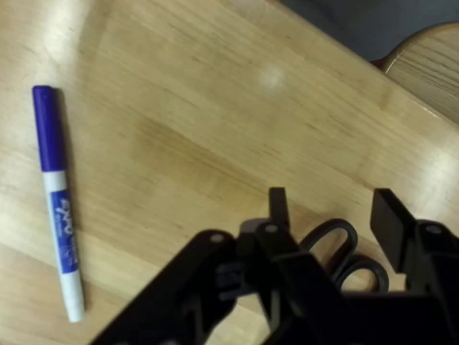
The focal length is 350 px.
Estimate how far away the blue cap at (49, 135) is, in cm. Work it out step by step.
True size ≈ 4.6 cm
Opposite edges: (44, 85), (54, 170)
Size in the image = √((54 − 44)² + (170 − 85)²) = 86 px
Distance = focal length × true size ÷ size in the image = 350 × 4.6 ÷ 86 = 18.7 cm
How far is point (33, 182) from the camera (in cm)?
20.2
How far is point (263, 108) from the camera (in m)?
0.22
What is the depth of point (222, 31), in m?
0.21
